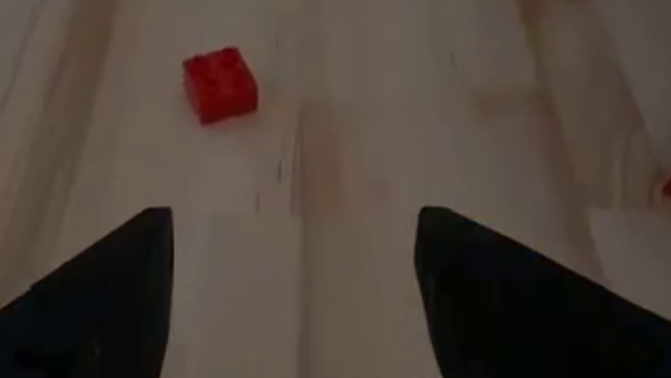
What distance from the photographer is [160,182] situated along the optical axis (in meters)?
0.32

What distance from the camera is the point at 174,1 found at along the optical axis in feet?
1.29

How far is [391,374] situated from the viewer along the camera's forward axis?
288 millimetres

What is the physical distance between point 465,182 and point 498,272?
26.4 cm

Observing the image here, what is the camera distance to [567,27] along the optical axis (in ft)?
1.37

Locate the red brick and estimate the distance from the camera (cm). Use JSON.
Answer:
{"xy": [219, 82], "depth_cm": 33.7}

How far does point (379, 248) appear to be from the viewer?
1.046ft

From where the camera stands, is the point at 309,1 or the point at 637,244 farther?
the point at 309,1

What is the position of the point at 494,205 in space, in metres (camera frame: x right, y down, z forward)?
(0.076, 0.007, 0.340)

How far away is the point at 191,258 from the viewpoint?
11.95 inches

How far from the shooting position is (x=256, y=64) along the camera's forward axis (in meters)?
0.37

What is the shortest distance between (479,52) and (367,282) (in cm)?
16.7

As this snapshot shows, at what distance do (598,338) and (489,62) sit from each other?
34.1 centimetres

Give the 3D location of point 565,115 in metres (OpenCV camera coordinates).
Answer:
(0.124, -0.041, 0.378)

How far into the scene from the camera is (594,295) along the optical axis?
8.1 centimetres

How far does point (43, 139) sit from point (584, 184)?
277 millimetres

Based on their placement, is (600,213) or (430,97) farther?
(430,97)

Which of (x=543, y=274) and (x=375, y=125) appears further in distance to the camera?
(x=375, y=125)
